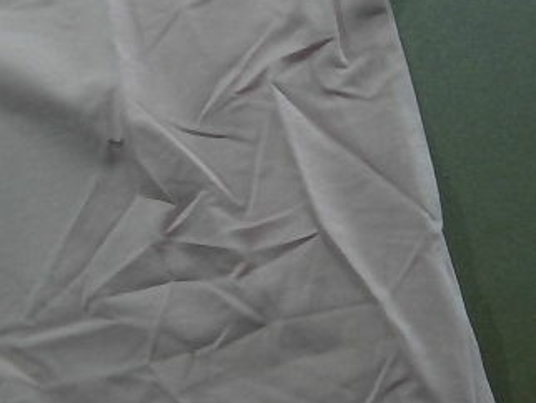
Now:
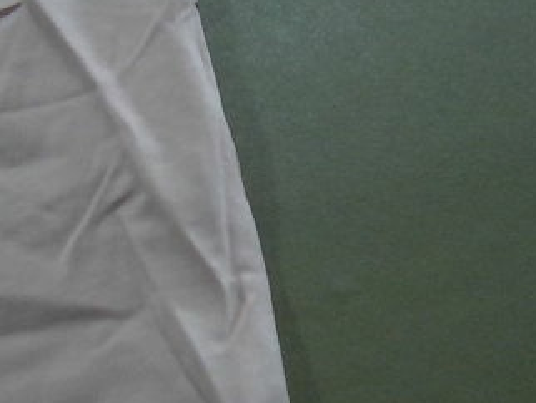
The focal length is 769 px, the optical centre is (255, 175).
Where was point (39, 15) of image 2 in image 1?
[330, 244]
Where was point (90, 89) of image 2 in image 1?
[371, 301]
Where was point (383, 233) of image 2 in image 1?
out of view
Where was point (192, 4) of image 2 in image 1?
[440, 235]
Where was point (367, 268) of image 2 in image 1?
out of view
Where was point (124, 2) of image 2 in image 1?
[389, 232]
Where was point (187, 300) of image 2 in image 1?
out of view
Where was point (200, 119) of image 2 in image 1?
[452, 324]
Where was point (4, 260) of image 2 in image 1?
out of view
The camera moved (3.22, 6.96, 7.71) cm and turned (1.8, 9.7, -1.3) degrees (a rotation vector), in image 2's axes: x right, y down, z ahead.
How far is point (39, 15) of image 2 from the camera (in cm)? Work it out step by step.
Match in image 1: (330, 244)
Lens distortion: small
Without the rotation = (330, 244) rotated by (-1.8, -9.7, 1.3) degrees = (198, 269)
Disparity in y = 269 - 15 = 254 px
Pixels from centre = 269 - 175 = 94 px
Depth = (focal length * move down - pixels from centre * move ahead) / disparity = (769 * 6.96 - 94 * 7.71) / 254 = (5352.24 - 724.74) / 254 = 4627.5 / 254 = 18.2 cm
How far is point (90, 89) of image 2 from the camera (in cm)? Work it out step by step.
Match in image 1: (371, 301)
Lens distortion: small
Without the rotation = (371, 301) rotated by (-1.8, -9.7, 1.3) degrees = (237, 326)
Disparity in y = 326 - 89 = 237 px
Pixels from centre = 326 - 175 = 151 px
Depth = (focal length * move down - pixels from centre * move ahead) / disparity = (769 * 6.96 - 151 * 7.71) / 237 = (5352.24 - 1164.21) / 237 = 4188.03 / 237 = 17.7 cm
